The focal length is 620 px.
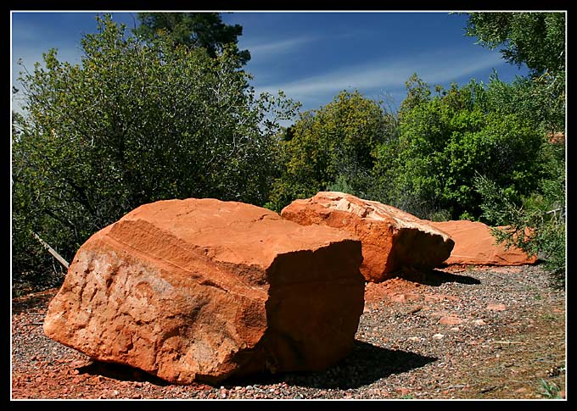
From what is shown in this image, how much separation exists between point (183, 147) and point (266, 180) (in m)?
2.71

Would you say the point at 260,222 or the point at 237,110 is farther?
the point at 237,110

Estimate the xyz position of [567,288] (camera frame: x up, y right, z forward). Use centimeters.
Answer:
(-72, 241, 533)

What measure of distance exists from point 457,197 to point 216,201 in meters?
11.8

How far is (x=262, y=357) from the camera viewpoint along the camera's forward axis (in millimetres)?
5145

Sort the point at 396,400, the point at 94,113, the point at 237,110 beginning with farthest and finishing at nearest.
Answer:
the point at 237,110 → the point at 94,113 → the point at 396,400

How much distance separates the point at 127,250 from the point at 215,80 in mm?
7968

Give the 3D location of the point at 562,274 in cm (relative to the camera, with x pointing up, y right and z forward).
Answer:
(-84, 331, 746)

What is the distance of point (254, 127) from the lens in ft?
42.7

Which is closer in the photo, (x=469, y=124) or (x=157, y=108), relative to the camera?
(x=157, y=108)

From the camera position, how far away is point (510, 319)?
24.6 feet

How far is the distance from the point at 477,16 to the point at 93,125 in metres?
6.49

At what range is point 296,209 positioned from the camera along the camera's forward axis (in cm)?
979

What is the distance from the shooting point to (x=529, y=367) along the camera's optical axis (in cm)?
533

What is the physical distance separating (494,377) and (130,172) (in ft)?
25.1

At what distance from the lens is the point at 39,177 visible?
10.4 m

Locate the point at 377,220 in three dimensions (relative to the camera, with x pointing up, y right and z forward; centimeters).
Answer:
(-23, 134, 934)

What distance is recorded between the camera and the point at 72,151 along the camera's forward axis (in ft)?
33.7

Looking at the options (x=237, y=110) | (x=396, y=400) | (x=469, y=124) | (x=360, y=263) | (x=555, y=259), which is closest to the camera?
(x=396, y=400)

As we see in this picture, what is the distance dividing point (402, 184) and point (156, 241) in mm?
13375

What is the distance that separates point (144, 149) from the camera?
430 inches

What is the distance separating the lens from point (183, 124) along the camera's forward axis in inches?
448
